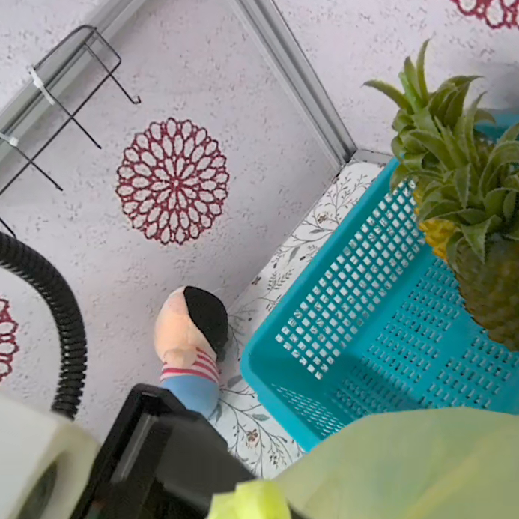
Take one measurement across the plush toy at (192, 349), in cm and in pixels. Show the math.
Physical size ≈ 8.8 cm
Edges: (154, 343), (221, 355)
Size in pixels = √((221 - 154)² + (355 - 343)²) = 68 px
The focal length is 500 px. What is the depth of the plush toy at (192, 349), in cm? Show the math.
Depth = focal length × physical size / size in pixels = 500 × 8.8 / 68 = 64.7 cm
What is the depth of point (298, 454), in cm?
55.5
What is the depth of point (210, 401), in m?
0.648
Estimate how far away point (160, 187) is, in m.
0.720
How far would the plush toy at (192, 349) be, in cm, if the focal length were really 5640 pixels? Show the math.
Depth = focal length × physical size / size in pixels = 5640 × 8.8 / 68 = 729.9 cm
